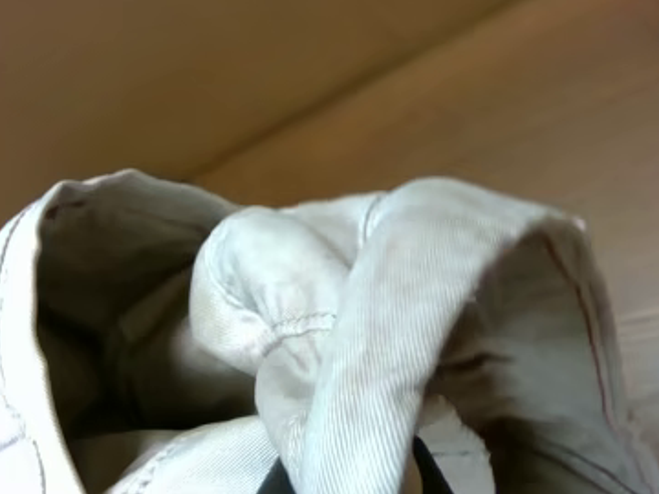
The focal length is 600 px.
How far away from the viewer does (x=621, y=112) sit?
562 millimetres

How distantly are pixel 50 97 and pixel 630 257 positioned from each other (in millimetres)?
664

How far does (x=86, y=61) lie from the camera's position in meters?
0.68

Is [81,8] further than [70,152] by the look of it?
No

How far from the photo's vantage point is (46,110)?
74.3 cm

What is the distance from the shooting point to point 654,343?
1.577 ft

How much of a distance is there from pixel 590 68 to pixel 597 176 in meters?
0.12

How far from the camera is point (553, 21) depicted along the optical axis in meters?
0.64

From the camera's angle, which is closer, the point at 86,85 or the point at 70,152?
the point at 86,85

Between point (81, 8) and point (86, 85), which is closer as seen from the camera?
point (81, 8)

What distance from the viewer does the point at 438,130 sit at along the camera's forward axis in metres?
0.68

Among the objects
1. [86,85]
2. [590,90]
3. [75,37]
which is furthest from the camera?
[86,85]

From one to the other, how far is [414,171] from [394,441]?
618 mm

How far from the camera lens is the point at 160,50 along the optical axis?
0.68m

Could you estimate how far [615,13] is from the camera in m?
0.60

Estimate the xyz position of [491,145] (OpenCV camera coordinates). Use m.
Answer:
(0.174, -0.109, 0.630)

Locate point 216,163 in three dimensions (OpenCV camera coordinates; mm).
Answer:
(-162, -121, 871)

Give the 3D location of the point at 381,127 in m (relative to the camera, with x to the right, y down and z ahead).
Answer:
(0.064, -0.145, 0.722)

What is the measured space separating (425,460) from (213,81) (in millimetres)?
713

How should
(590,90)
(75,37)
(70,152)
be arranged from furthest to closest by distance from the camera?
(70,152), (75,37), (590,90)

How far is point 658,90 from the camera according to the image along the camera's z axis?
54.8cm

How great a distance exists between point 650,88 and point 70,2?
581 mm

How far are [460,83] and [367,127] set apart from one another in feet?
0.41
